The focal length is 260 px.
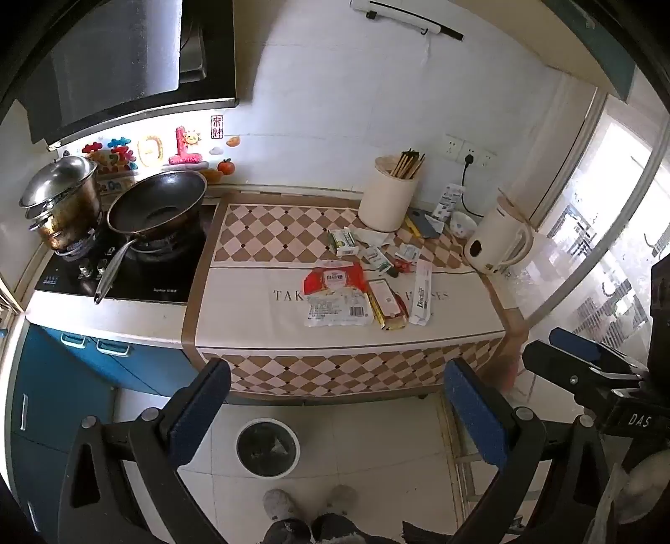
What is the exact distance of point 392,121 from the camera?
2.170 feet

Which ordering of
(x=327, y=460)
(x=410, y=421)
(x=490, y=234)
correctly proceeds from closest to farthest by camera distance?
1. (x=490, y=234)
2. (x=327, y=460)
3. (x=410, y=421)

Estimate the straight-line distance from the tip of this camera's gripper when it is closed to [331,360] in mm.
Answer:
450

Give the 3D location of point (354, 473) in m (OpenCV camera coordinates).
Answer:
(0.084, 0.868, 0.939)

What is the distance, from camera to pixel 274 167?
30.02 inches

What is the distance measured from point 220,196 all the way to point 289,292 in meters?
0.48

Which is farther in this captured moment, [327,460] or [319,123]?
[327,460]

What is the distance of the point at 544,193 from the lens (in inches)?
26.63

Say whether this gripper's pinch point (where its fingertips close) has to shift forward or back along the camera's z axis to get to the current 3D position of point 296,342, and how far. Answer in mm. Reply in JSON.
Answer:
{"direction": "forward", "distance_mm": 390}

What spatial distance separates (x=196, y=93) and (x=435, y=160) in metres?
0.78

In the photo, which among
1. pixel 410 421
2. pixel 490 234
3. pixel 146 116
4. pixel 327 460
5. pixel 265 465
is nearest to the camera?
pixel 146 116

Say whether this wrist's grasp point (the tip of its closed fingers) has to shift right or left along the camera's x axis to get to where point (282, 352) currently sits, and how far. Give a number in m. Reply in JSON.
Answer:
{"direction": "left", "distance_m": 0.112}

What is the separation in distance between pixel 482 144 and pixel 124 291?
1215mm

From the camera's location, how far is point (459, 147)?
72.9 cm

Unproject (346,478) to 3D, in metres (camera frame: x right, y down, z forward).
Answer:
(0.049, 0.885, 0.920)

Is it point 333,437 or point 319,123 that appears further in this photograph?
point 333,437

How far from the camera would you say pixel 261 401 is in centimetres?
101.0

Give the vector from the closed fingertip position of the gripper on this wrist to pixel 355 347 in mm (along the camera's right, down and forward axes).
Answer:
(43, 102, 411)

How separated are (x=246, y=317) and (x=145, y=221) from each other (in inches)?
17.21

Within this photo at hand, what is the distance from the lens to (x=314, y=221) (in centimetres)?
78.6

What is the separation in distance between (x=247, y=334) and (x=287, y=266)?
211mm

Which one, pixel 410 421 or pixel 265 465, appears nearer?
pixel 265 465

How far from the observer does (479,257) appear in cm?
75.6

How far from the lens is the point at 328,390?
70.1cm

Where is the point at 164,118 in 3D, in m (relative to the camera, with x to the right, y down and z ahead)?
(-0.533, -0.517, 0.538)

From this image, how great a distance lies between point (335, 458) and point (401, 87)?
1.45m

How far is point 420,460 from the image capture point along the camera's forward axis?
1.00 m
